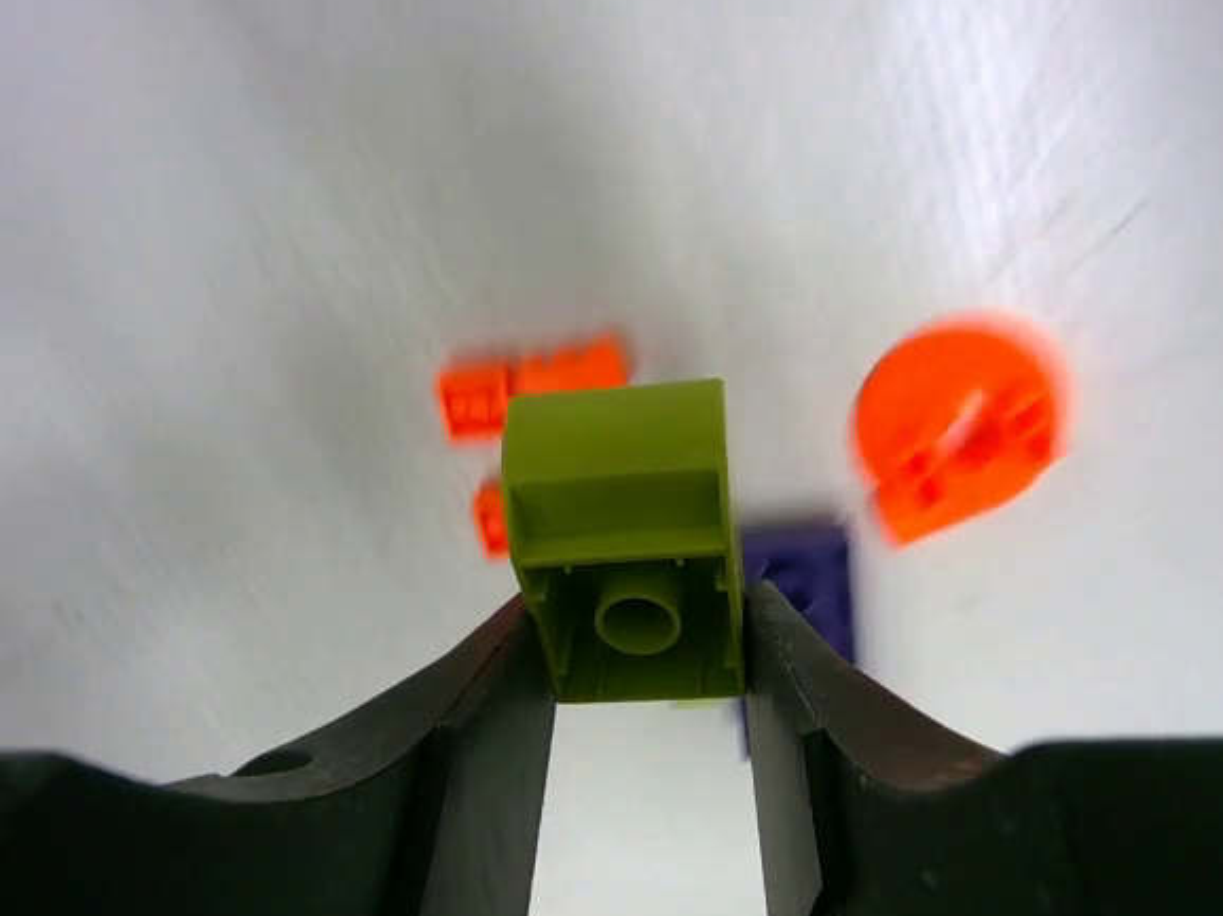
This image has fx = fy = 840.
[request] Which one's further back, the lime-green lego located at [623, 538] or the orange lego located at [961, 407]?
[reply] the orange lego
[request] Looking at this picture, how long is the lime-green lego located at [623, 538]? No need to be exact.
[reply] ~5 cm
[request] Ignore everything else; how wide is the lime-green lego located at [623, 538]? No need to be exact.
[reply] ~3 cm
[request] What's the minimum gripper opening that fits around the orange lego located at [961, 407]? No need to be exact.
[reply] ~5 cm
